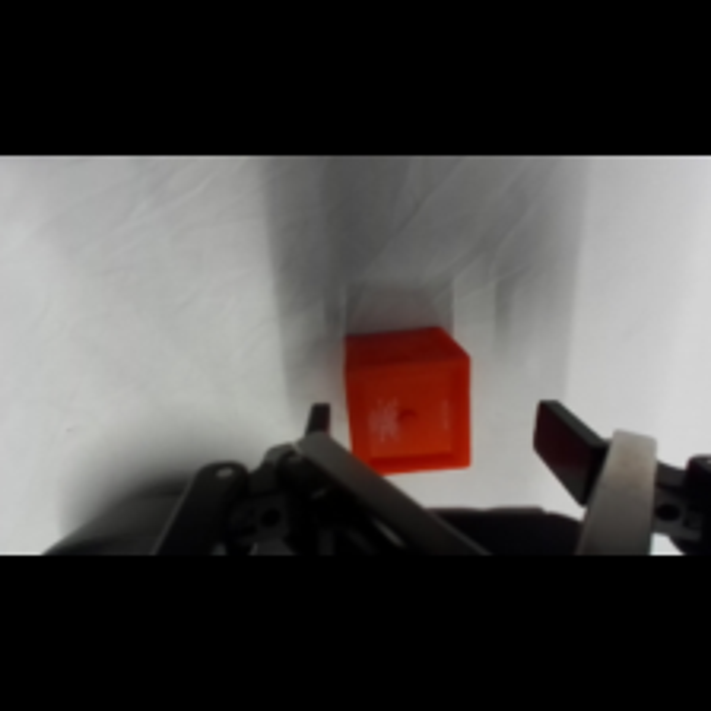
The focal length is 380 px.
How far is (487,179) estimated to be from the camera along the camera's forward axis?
0.611 feet

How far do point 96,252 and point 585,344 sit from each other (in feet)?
0.852

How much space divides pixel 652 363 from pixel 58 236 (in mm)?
319

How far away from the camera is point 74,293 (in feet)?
0.647

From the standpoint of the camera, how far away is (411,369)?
0.161 m

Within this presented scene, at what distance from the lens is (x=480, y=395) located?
0.217 metres

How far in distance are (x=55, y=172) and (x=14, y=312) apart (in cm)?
7.5

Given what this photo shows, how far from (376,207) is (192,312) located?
0.357 ft

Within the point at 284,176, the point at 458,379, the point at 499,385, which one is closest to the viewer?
the point at 458,379

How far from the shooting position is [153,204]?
18.6cm

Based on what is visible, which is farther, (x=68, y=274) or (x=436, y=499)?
(x=436, y=499)

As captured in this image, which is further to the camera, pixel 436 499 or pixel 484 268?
pixel 436 499

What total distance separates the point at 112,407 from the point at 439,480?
0.193 meters

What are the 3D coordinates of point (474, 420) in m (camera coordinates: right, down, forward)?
(0.068, 0.035, 0.221)

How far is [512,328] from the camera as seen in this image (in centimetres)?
20.7

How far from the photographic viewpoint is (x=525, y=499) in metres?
0.236

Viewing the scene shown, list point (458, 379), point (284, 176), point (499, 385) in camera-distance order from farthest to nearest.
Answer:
point (499, 385) > point (284, 176) > point (458, 379)

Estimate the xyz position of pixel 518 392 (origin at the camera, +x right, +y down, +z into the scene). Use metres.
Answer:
(0.092, 0.018, 0.217)

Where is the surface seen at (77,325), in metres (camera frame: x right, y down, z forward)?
(-0.147, -0.018, 0.202)

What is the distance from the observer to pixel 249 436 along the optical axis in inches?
8.71

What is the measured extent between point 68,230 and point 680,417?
34.6 centimetres

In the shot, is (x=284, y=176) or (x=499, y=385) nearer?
(x=284, y=176)

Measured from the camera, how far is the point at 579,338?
20.9 centimetres
